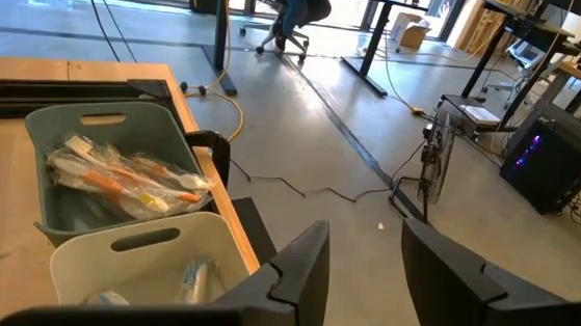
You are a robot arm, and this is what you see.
| end effector lateral offset to the white bin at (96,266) | Left: 0.227 meters |
| fingertip approach offset of the white bin | 0.151 meters |
| wrist cam up-down from the gripper axis to the white bin | Down: 0.125 meters |
